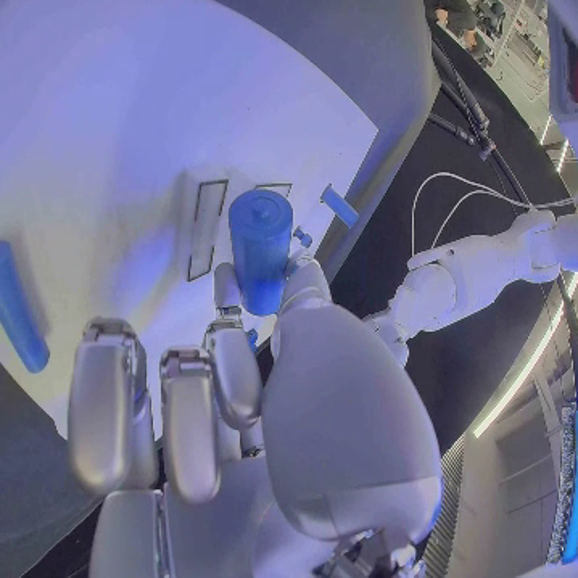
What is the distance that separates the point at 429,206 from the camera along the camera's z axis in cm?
57.6

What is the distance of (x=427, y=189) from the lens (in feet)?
1.868

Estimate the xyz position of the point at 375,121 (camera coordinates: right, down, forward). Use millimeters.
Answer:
(114, -178, 248)

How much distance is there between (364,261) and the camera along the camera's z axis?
0.720m

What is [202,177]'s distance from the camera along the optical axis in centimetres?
10.7

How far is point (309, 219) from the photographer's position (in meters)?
0.256

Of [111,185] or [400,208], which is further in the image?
[400,208]

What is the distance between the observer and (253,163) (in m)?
0.132

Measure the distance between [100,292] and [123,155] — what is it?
5.7 centimetres

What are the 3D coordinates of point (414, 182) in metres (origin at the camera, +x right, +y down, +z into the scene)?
(0.379, -0.267, 0.582)

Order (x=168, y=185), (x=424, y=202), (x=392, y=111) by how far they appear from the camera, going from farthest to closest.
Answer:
(x=424, y=202), (x=392, y=111), (x=168, y=185)

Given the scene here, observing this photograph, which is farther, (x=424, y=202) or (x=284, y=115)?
(x=424, y=202)

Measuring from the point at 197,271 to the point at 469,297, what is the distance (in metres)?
0.402

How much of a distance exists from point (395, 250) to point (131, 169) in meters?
0.705

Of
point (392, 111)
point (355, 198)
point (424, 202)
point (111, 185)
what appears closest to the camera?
point (111, 185)

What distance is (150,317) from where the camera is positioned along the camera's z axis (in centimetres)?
13.0

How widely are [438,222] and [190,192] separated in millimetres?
701

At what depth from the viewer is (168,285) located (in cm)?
13.0

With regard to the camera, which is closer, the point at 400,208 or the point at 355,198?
the point at 355,198

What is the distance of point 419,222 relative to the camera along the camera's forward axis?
59.8cm

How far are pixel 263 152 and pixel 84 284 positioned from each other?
12.0 cm

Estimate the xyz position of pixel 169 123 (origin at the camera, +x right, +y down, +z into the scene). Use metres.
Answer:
(-0.049, -0.059, 0.076)

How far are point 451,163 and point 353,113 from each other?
55.8 cm
